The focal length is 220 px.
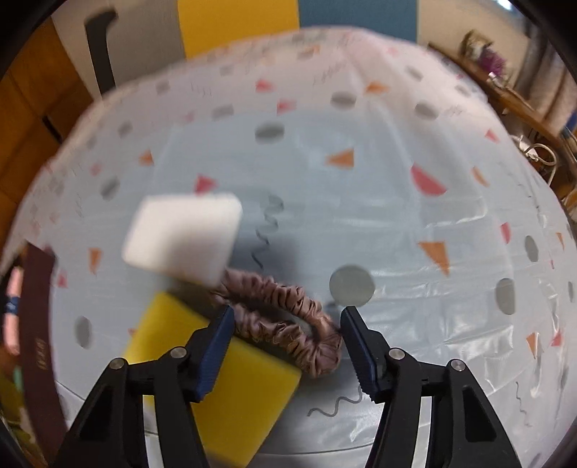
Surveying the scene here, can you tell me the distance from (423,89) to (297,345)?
1.073 ft

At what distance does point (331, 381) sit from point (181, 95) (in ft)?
1.52

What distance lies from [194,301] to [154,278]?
4.4 cm

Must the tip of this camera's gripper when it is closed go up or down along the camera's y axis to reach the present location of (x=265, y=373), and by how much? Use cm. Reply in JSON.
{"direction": "down", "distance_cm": 2.6}

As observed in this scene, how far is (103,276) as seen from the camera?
15.9 cm

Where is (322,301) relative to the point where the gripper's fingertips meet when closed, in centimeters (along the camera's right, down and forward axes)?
(2.2, -0.4, 1.2)

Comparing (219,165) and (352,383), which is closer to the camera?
(352,383)

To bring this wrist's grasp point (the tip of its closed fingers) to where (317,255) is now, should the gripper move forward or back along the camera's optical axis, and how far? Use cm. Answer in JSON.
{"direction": "forward", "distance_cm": 2.4}

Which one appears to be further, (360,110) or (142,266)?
(360,110)

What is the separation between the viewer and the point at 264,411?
9.3 centimetres

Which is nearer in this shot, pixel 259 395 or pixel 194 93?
pixel 259 395

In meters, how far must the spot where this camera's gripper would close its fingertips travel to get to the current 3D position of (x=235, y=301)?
0.03

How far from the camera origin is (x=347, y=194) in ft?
0.56

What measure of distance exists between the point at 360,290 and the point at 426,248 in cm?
6.4

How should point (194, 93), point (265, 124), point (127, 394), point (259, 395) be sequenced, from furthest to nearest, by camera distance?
point (194, 93) > point (265, 124) > point (259, 395) > point (127, 394)

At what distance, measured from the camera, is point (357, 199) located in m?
0.17

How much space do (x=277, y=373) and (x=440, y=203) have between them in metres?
0.18

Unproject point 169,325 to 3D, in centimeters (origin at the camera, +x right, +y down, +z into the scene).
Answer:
(-6.9, 4.4, 11.3)

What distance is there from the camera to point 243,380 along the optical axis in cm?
10.0

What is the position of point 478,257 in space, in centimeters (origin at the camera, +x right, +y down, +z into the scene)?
(15.9, 0.5, 13.4)

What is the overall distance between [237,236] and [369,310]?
0.354 feet

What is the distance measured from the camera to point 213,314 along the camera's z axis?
0.14 m

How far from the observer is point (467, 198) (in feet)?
0.49

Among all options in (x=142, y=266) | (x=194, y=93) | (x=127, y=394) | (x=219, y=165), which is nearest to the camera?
(x=127, y=394)

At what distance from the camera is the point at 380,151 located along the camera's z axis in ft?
0.60

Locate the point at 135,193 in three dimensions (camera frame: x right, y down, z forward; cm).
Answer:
(-16.7, -6.4, 19.6)

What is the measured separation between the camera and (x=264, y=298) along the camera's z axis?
13.3 centimetres
